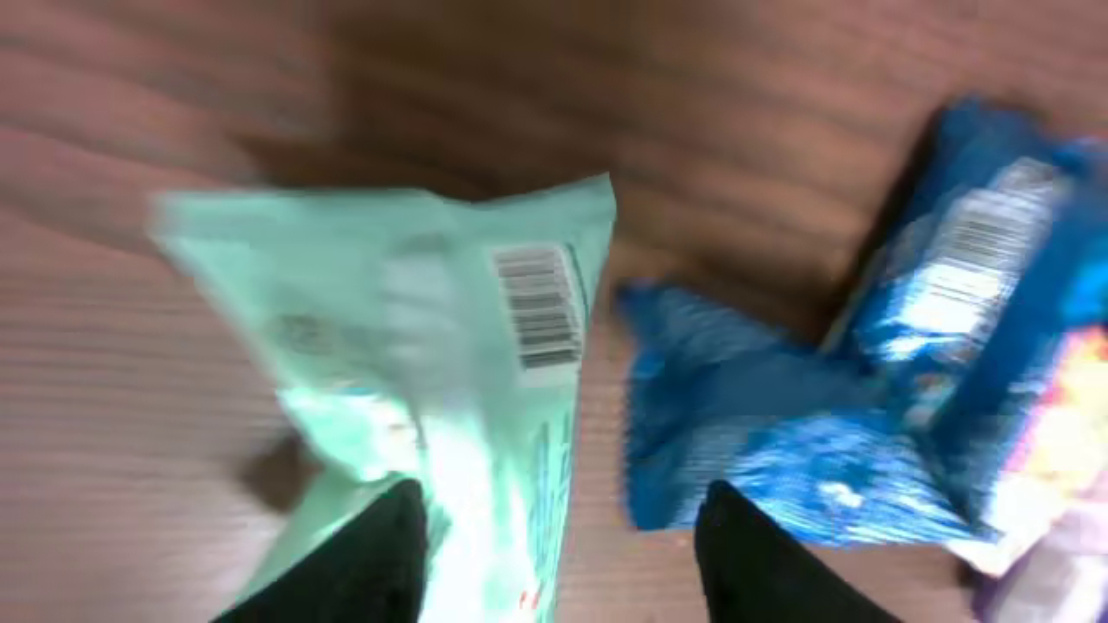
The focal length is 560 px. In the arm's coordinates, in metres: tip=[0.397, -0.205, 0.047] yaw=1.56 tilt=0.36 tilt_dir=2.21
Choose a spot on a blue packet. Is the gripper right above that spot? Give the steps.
Blue packet: at (814, 416)
Spot straight below the gripper: (537, 480)
Error right in the image ≈ 0.068 m
Error up in the image ≈ 0.002 m
Image right, in the arm's axes = (cos(yaw), sin(yaw)) = (cos(1.56), sin(1.56)) = (0.011, 1.000)
Image up, in the arm's axes = (-sin(yaw), cos(yaw)) = (-1.000, 0.011)
Move = error right * image right + error up * image up = 0.068 * (0.011, 1.000) + 0.002 * (-1.000, 0.011) = (-0.001, 0.068) m
New position = tip + move = (0.397, -0.205) + (-0.001, 0.068) = (0.396, -0.137) m
Distance to move = sqrt((-0.001)^2 + 0.068^2) = 0.068 m
Lined up (within 0.02 m)? 0.068 >= 0.02, so no
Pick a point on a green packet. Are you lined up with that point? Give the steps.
Green packet: at (416, 346)
Spot straight below the gripper: (537, 480)
Error right in the image ≈ -0.020 m
Error up in the image ≈ 0.026 m
Image right, in the arm's axes = (cos(yaw), sin(yaw)) = (cos(1.56), sin(1.56)) = (0.011, 1.000)
Image up, in the arm's axes = (-sin(yaw), cos(yaw)) = (-1.000, 0.011)
Move = error right * image right + error up * image up = -0.020 * (0.011, 1.000) + 0.026 * (-1.000, 0.011) = (-0.026, -0.020) m
New position = tip + move = (0.397, -0.205) + (-0.026, -0.020) = (0.371, -0.225) m
Distance to move = sqrt((-0.026)^2 + (-0.020)^2) = 0.033 m
Lined up (within 0.02 m)? 0.033 >= 0.02, so no
